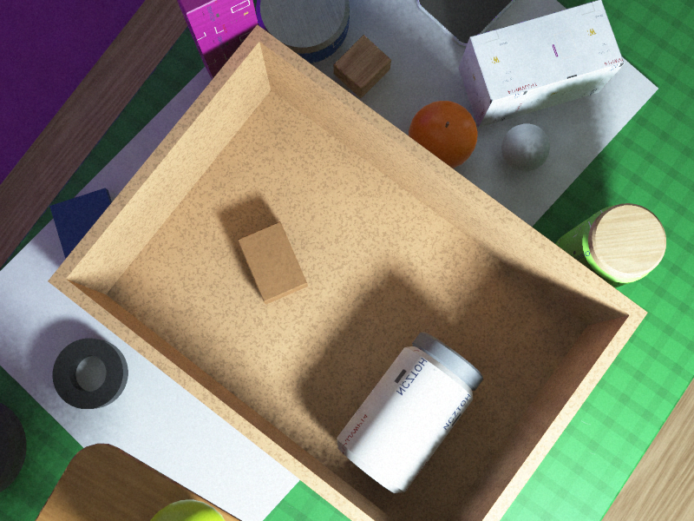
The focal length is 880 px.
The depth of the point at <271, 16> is eighty centimetres.
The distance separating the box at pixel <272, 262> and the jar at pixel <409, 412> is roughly eighteen centimetres.
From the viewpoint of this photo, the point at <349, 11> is eighty centimetres away.
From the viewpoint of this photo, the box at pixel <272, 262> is seventy-seven centimetres away.
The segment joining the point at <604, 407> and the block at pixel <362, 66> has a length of thirty-seven centimetres.
